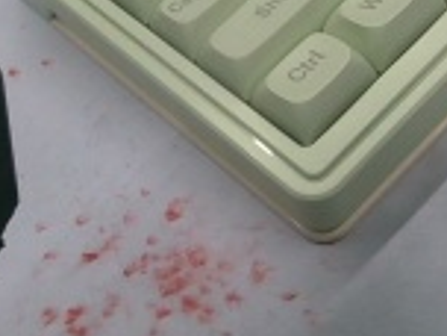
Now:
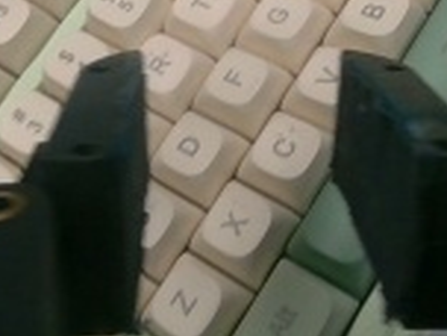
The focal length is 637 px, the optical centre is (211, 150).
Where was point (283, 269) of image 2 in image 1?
out of view
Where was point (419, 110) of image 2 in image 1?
on the gripper
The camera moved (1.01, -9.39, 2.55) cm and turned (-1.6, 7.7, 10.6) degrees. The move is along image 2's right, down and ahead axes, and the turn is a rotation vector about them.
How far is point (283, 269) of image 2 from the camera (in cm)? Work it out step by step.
Match in image 1: out of view, so can't triangulate
Depth by eye ≈ 12.6 cm
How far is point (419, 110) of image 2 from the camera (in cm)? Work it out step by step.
Match in image 1: it moves with the camera, so can't triangulate
Depth by eye ≈ 8.6 cm
